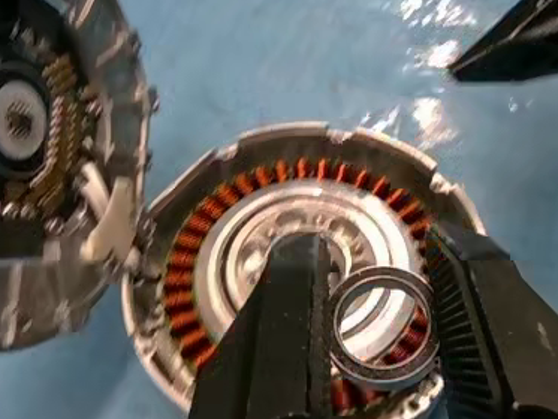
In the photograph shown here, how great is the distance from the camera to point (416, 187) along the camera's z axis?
0.171 m

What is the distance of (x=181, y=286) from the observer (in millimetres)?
163

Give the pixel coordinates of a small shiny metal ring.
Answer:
(382,323)

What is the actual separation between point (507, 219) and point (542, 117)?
0.053 m

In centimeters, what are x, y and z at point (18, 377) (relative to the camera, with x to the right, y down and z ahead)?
(-7.5, 4.9, 17.9)

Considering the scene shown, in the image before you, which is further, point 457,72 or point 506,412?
point 457,72

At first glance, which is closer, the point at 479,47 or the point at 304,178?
the point at 479,47

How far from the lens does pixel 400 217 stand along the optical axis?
0.547ft

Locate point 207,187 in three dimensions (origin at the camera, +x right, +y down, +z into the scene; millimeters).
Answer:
(-21, -7, 180)

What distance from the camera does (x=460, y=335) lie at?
0.256 ft

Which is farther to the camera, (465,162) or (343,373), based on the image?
(465,162)

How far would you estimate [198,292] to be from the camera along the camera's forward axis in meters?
0.159

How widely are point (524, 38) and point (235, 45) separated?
6.18 inches

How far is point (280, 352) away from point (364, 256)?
9.1cm

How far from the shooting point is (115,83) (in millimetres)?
158

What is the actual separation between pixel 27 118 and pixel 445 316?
10.2 cm

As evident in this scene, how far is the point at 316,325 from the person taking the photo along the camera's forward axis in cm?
7.7

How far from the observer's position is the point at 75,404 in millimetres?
173
